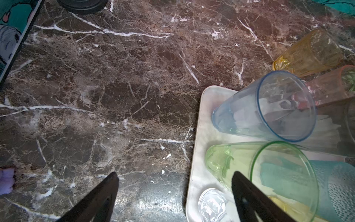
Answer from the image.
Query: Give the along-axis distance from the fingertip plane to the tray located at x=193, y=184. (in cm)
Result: 9.3 centimetres
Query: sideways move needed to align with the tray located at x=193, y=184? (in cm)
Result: right by 3.8 centimetres
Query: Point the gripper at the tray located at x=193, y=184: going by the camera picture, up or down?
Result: down
